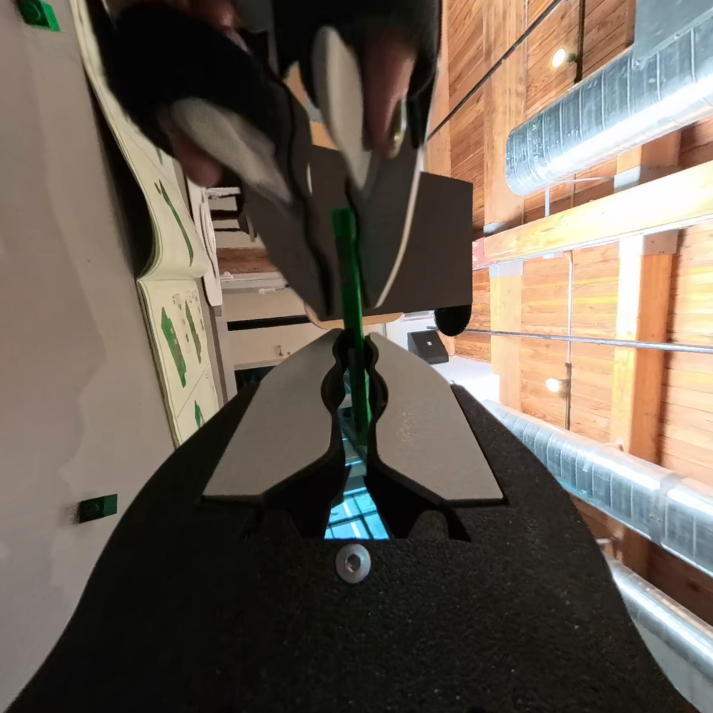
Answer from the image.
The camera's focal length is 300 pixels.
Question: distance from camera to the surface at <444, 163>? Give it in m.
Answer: 4.1

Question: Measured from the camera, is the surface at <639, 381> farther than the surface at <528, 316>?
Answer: no

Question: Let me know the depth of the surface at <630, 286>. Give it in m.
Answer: 2.0

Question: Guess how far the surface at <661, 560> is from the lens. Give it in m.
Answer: 2.3

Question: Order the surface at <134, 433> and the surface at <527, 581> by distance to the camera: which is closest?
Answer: surface at <527, 581>

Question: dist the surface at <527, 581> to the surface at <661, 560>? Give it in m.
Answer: 3.6

